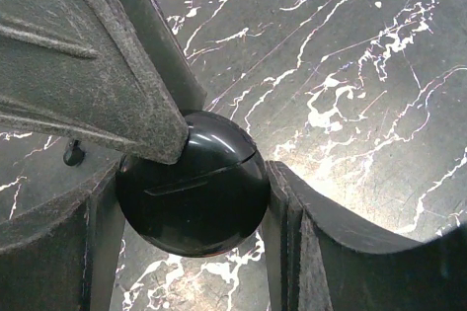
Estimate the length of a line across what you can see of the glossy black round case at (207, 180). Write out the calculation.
True span ≈ 4.6 cm
Edge pixels: (138, 233), (255, 144)
Span in the image = √((255 − 138)² + (233 − 144)²) = 147 px
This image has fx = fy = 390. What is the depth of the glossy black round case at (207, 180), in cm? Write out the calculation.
Distance = focal length × true span / span in the image = 390 × 4.6 / 147 = 12.2 cm
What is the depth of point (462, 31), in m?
0.286
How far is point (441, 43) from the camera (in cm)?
28.6
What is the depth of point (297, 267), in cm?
9.6
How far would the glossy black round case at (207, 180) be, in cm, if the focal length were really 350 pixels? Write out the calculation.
Distance = focal length × true span / span in the image = 350 × 4.6 / 147 = 11.0 cm
